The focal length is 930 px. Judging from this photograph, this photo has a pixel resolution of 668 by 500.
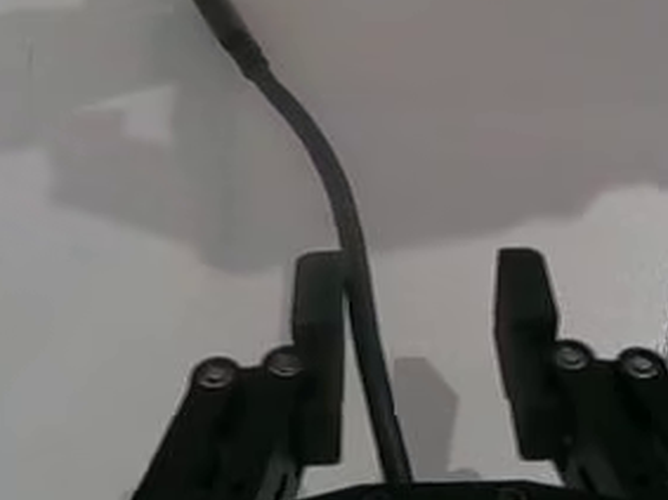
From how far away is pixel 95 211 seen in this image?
0.217 meters

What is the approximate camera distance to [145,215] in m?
0.215

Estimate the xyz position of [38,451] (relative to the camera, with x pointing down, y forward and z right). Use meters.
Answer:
(0.042, 0.196, -0.061)

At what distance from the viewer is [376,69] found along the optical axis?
8.74 inches

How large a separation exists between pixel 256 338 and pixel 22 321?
0.171ft

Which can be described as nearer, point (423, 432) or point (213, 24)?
point (423, 432)

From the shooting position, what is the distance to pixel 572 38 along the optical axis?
0.219 metres

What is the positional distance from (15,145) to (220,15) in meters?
0.058

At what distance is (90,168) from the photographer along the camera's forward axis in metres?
0.221

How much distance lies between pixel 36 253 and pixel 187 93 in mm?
52

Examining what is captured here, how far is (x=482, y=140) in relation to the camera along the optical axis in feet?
0.694

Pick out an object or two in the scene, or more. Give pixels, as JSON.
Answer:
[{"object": "cable", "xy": [324, 168]}]

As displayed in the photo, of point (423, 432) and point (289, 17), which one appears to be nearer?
point (423, 432)

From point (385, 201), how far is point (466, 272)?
0.025 metres

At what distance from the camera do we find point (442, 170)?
0.210 meters

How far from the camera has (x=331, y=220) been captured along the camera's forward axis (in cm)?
21.0

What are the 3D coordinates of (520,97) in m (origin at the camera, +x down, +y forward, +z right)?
(-0.036, 0.215, 0.044)
